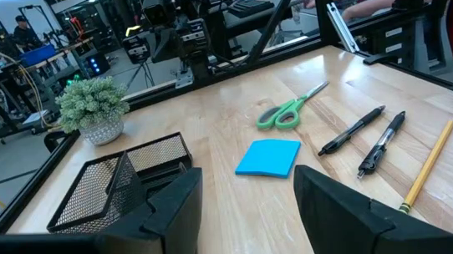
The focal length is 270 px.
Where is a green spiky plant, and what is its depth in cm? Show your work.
Location: (92, 106)
Edge pixels: (85, 80), (97, 124)
Apparent size = √((97 - 85)² + (124 - 80)²) = 46 px
Physical size ≈ 10.1 cm
Depth = focal length · physical size / apparent size = 270 · 10.1 / 46 = 59.3 cm
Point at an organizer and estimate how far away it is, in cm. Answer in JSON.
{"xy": [122, 178], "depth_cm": 28.6}
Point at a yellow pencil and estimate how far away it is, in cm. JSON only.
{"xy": [406, 205], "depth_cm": 25.3}
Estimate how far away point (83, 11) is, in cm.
467.9
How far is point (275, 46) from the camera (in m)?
0.829
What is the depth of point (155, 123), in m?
0.638
